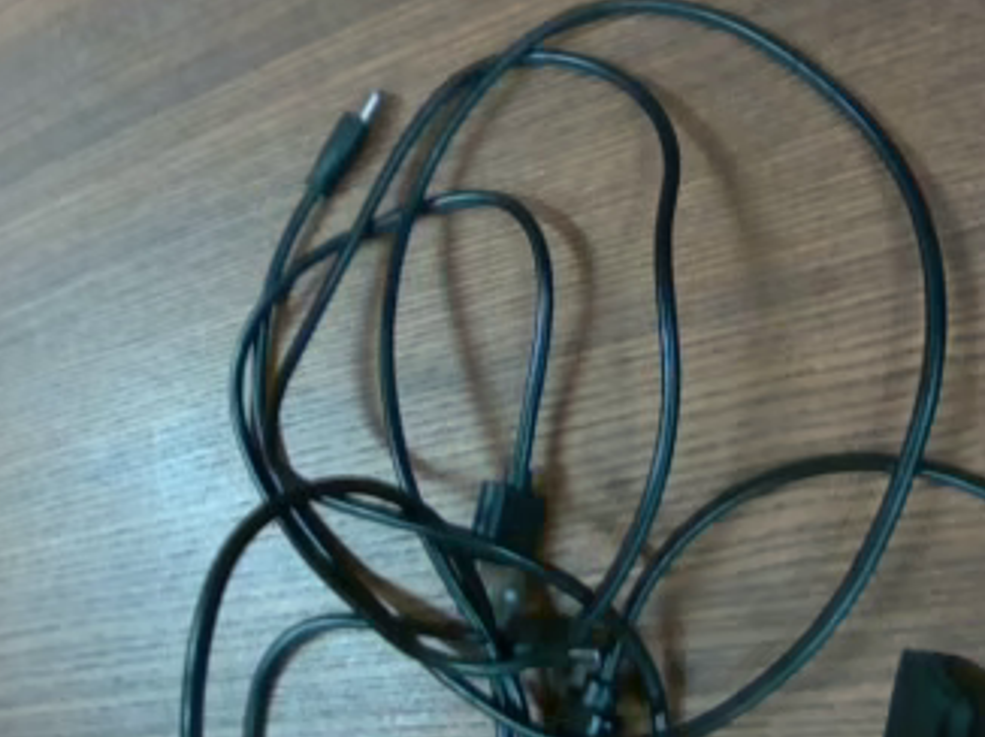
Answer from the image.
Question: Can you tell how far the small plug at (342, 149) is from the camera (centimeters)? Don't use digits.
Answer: Twenty-four centimetres.

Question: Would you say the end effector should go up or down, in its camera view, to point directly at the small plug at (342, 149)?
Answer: Up.

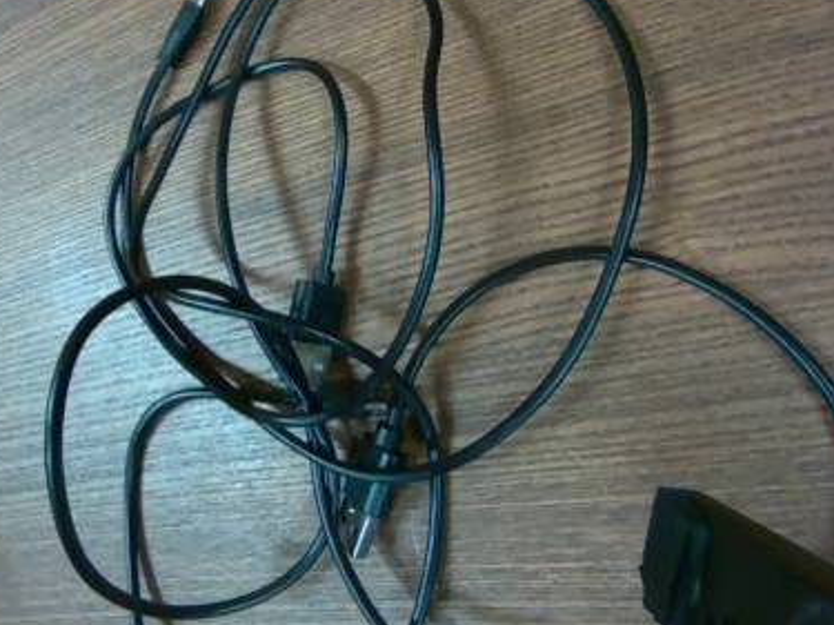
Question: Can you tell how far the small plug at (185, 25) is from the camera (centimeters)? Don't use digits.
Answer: Twenty-three centimetres.

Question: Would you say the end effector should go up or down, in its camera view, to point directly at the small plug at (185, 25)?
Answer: Up.

